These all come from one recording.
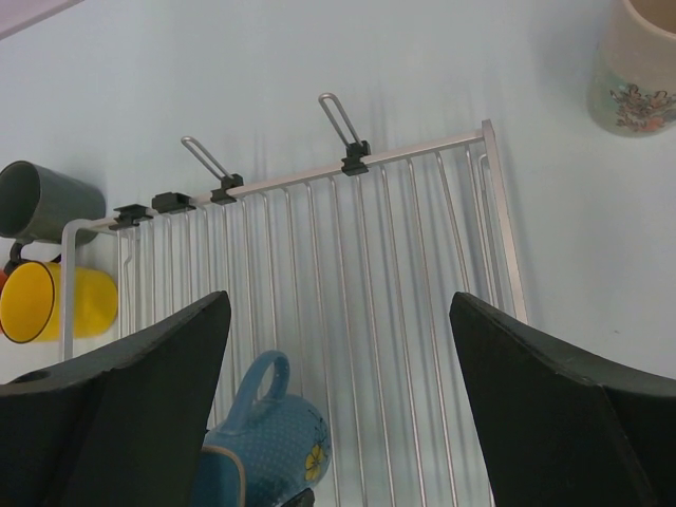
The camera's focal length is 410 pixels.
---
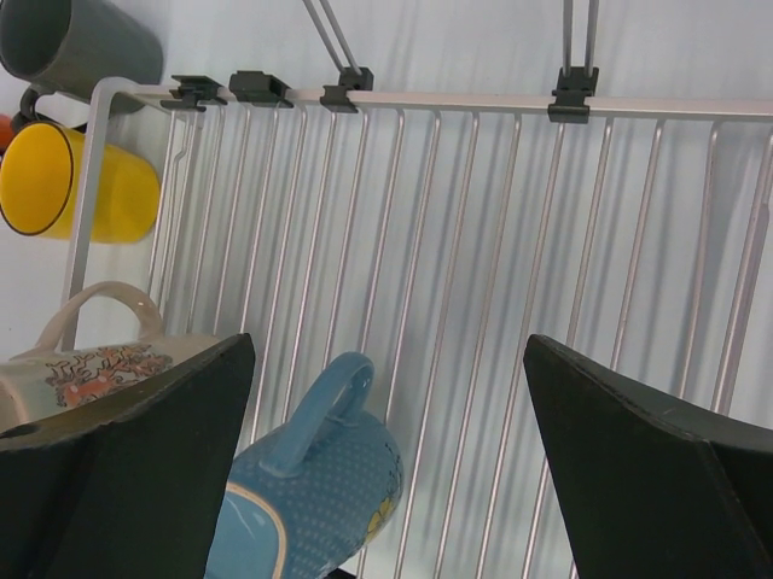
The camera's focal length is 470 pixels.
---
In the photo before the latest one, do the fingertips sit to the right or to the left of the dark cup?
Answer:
Right.
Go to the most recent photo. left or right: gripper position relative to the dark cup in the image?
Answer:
Right.
